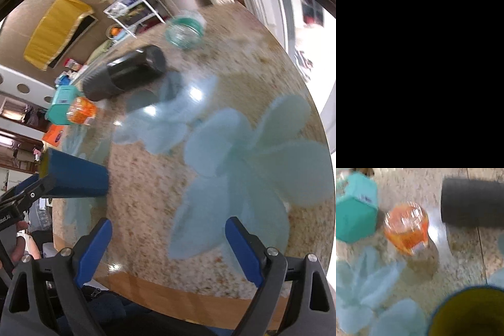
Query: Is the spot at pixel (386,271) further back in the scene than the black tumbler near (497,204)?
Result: yes
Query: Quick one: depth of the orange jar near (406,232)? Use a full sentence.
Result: The z-distance from the camera to the orange jar near (406,232) is 244 mm.
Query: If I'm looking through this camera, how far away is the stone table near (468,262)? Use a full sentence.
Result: The estimated depth of the stone table near (468,262) from the camera is 255 mm.
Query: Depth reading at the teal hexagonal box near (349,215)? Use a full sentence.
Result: The distance between the lens and the teal hexagonal box near (349,215) is 291 mm.
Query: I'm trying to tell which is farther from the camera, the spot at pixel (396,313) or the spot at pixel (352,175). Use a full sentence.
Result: For the spot at pixel (396,313) versus the spot at pixel (352,175), the deeper object is the spot at pixel (352,175).
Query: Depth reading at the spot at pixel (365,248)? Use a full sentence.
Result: The distance from the camera to the spot at pixel (365,248) is 325 mm.
